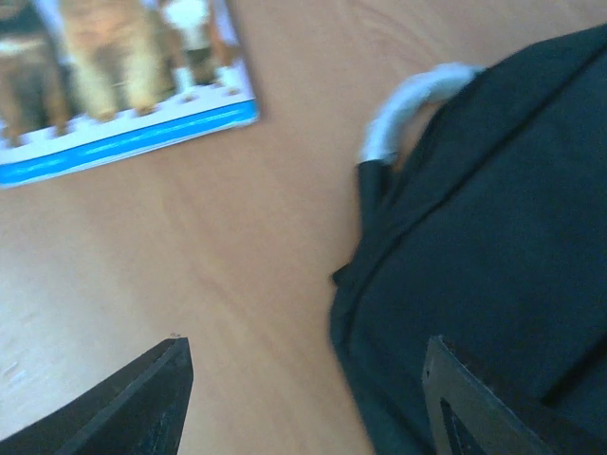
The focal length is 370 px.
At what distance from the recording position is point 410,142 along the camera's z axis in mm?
244

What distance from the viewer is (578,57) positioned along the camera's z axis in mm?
204

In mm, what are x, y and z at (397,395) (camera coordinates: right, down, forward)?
(44, 80, 175)

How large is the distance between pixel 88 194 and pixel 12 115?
0.207 ft

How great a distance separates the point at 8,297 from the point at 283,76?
20.6 centimetres

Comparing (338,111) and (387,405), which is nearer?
(387,405)

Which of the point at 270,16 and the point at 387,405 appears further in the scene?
the point at 270,16

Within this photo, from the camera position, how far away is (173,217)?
0.219m

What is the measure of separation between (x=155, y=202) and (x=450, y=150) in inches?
6.61

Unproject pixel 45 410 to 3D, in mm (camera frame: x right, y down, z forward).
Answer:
(-137, 98, 195)

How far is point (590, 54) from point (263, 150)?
19.2 centimetres

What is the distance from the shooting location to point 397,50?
0.255 m

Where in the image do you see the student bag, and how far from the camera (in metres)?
(493, 236), 0.182 metres

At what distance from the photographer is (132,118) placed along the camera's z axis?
217 millimetres

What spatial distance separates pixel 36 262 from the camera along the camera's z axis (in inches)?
8.11

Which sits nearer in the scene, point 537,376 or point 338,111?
point 537,376

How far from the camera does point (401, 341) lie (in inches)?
6.98

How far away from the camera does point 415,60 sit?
255mm
